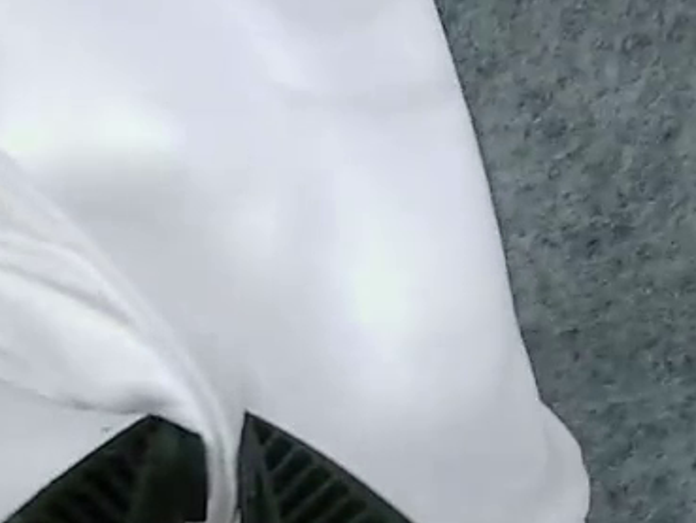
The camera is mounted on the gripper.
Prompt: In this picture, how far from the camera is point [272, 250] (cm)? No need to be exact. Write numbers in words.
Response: seventeen centimetres

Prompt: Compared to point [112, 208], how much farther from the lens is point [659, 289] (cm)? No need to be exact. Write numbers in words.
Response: four centimetres

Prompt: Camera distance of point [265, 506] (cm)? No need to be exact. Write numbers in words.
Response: eleven centimetres

